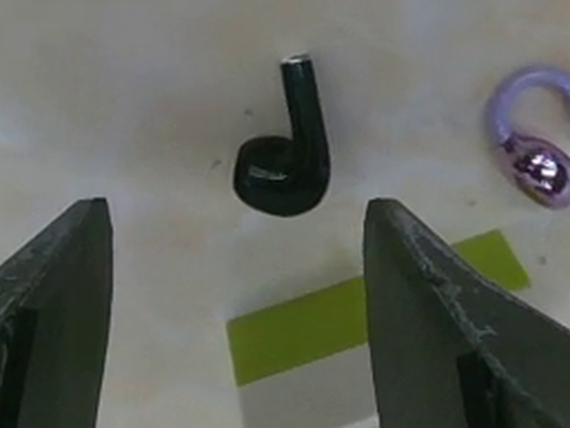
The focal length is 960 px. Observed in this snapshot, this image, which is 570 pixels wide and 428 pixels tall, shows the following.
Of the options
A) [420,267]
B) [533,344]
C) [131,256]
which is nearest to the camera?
[533,344]

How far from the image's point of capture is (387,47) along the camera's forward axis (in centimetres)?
18.3

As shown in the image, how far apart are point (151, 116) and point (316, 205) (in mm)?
37

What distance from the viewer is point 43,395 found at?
102 millimetres

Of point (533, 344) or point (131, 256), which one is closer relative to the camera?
point (533, 344)

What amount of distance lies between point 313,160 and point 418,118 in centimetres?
2.4

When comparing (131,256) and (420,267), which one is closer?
(420,267)

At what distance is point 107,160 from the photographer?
0.612 feet

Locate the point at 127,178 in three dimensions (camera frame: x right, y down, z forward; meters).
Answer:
(-0.031, -0.007, 0.190)

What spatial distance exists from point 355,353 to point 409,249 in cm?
8.0

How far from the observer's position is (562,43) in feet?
0.619

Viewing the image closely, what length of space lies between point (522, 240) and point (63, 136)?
10.3 cm

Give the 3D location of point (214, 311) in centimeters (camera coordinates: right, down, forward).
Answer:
(-1.6, 2.1, 21.3)

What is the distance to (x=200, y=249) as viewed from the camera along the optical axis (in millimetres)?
202

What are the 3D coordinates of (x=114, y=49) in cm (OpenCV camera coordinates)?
(-3.1, -3.0, 17.3)

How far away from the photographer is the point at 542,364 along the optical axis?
0.089 m

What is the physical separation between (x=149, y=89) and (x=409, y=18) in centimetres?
5.1

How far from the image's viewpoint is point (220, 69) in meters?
0.180

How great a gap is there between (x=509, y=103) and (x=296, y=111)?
43 mm

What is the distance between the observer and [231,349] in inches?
8.65

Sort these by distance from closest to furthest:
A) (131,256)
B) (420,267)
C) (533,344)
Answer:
(533,344) → (420,267) → (131,256)

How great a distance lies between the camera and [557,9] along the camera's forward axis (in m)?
0.184
